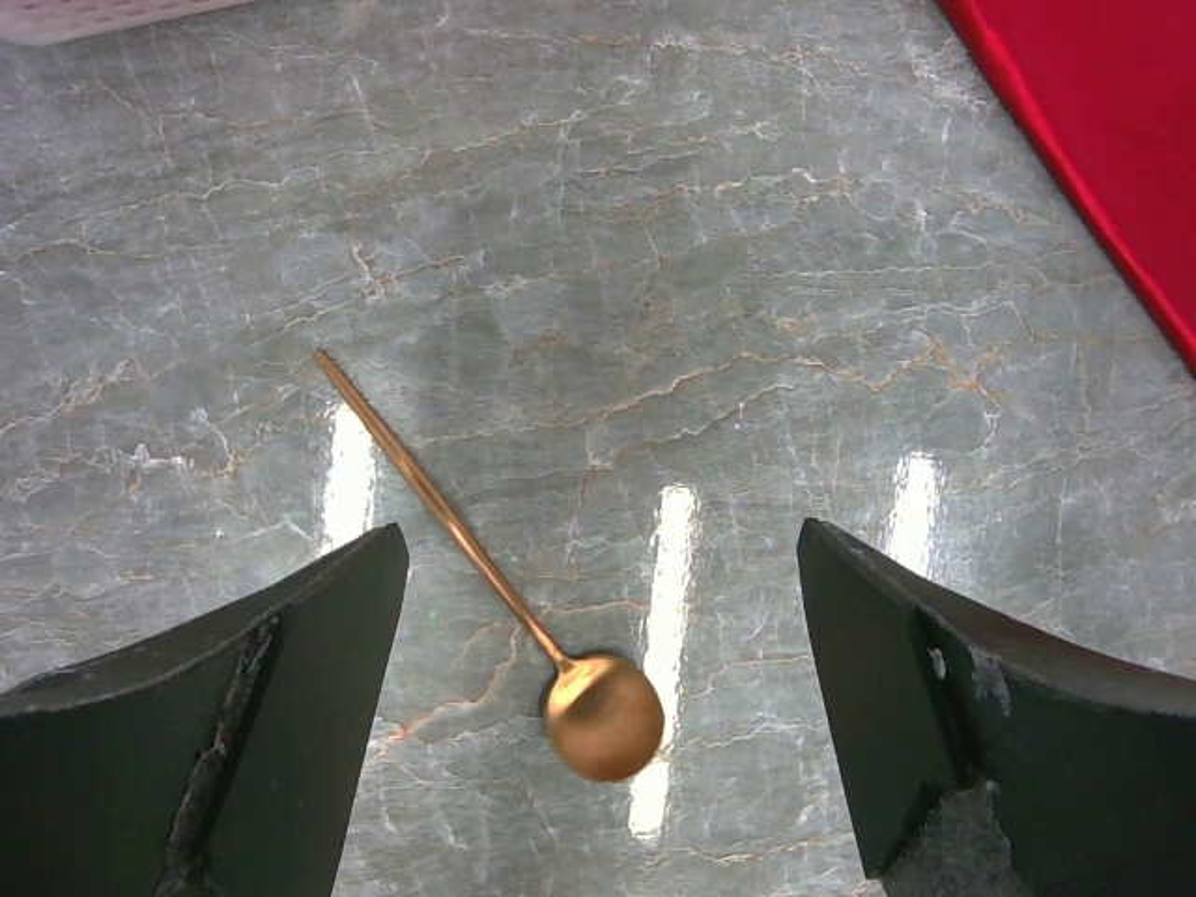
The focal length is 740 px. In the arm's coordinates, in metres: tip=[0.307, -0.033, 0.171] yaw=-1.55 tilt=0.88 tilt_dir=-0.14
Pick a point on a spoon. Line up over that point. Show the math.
Spoon: at (490, 570)
Where the gripper would land: (529, 489)
Offset right in the picture ≈ -0.017 m
Offset up in the picture ≈ -0.033 m
Picture right, in the arm's axes = (cos(yaw), sin(yaw)) = (cos(-1.55), sin(-1.55)) = (0.021, -1.000)
Picture up, in the arm's axes = (-sin(yaw), cos(yaw)) = (1.000, 0.021)
Move = offset right × picture right + offset up × picture up = -0.017 × (0.021, -1.000) + (-0.033) × (1.000, 0.021) = (-0.033, 0.016) m
Target = tip + move = (0.307, -0.033) + (-0.033, 0.016) = (0.274, -0.017) m
Length of the move = √((-0.033)² + 0.016²) = 0.037 m
Lined up already (within 0.02 m)? 0.037 ≥ 0.02, so no
